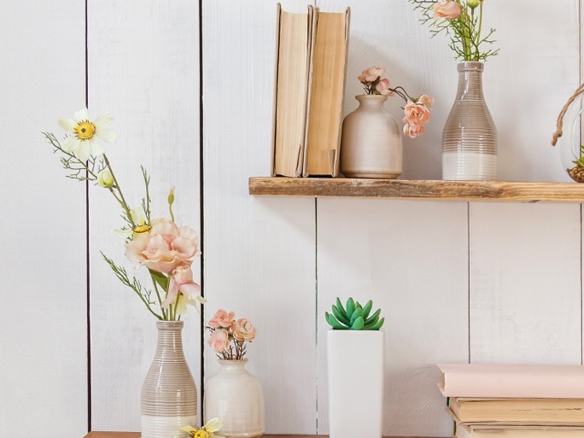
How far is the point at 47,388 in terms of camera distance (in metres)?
1.21

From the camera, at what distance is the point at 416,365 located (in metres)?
1.20

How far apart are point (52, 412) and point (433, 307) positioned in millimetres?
602

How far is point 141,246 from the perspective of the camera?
1070mm

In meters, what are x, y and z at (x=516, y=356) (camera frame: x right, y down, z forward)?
(0.34, 0.21, 1.20)

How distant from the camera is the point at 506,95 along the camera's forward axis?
121 cm

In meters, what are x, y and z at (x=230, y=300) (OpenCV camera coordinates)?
(-0.09, 0.12, 1.20)

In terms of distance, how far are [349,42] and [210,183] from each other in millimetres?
301

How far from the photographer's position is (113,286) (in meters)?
1.21

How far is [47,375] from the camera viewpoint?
121 centimetres

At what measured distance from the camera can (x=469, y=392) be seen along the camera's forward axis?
1.10 m

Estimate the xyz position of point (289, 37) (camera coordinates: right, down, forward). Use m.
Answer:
(0.00, -0.25, 1.10)

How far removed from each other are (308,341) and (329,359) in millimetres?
96

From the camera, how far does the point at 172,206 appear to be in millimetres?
1206

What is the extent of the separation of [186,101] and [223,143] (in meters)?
0.09

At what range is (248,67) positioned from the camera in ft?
3.97

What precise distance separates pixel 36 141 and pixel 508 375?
2.57 ft

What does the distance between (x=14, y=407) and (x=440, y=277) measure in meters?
0.68
